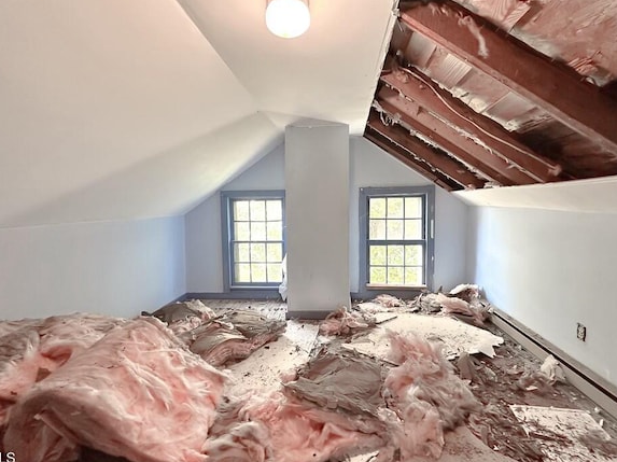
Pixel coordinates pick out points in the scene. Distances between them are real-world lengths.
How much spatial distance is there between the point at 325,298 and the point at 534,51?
2.74 meters

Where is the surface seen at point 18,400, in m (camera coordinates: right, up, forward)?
(-1.07, -0.62, 1.21)

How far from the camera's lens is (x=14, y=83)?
1166 mm

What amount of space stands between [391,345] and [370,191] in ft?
7.58

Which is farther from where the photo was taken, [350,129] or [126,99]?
[350,129]

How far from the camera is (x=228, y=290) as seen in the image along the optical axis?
445cm

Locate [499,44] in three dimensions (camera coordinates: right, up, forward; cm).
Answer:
(82, 80, 129)

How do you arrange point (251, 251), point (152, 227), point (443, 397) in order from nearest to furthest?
point (443, 397) < point (152, 227) < point (251, 251)

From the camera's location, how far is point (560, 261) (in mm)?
2375

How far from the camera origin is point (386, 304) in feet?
12.8

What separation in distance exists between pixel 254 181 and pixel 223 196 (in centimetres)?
48

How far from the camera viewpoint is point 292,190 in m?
3.39

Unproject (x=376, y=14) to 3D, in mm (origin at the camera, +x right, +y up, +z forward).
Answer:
(304, 964, 1356)

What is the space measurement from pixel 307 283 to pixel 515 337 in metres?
2.06

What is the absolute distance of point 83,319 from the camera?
1782 millimetres

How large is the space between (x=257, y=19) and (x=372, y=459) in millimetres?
2093

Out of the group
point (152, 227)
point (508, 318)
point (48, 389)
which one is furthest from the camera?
point (152, 227)

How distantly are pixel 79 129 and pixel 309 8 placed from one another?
125 centimetres

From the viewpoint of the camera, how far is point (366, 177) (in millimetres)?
4196

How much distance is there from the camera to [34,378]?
4.43 feet

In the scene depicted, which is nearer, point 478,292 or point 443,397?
point 443,397

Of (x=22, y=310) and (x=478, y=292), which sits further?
(x=478, y=292)

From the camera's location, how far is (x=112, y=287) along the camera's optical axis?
3063 mm
